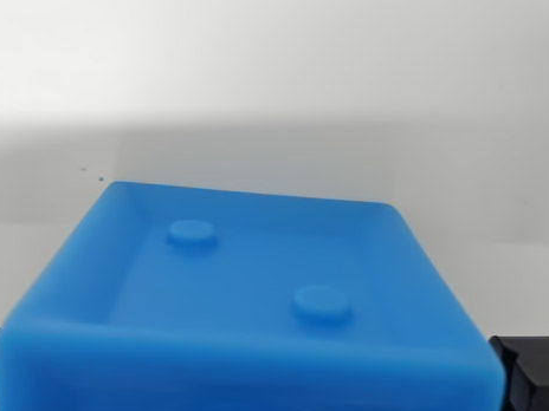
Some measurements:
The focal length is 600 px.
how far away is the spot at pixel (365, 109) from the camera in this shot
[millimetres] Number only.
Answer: 107
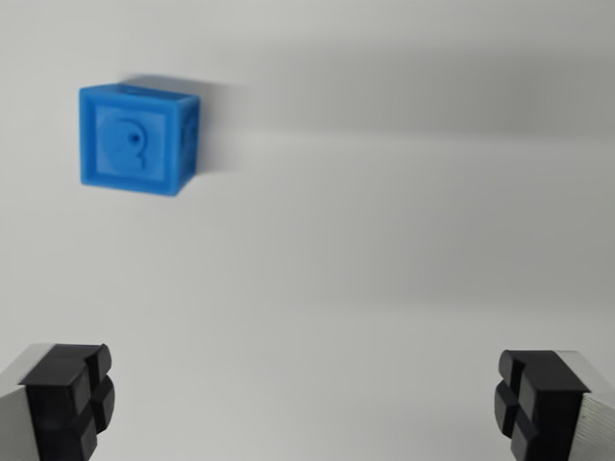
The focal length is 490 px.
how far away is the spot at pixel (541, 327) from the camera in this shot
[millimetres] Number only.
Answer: 361
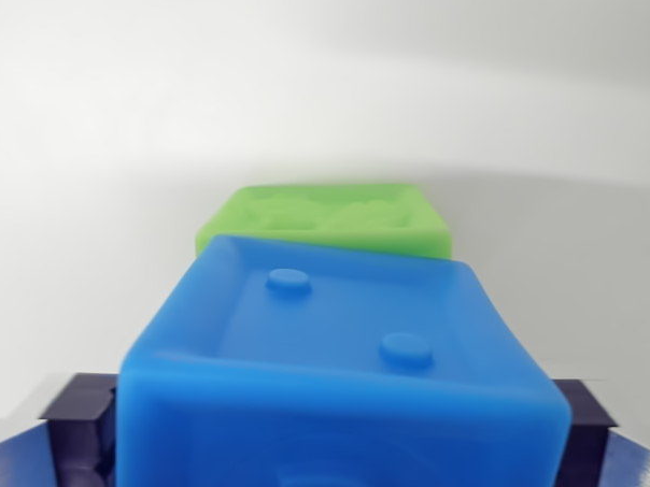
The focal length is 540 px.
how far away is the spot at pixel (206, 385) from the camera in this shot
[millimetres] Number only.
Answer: 68
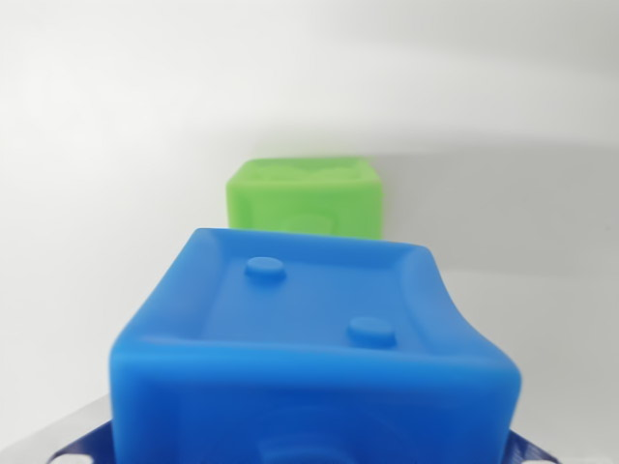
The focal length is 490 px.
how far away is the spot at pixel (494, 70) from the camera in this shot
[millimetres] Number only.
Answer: 204
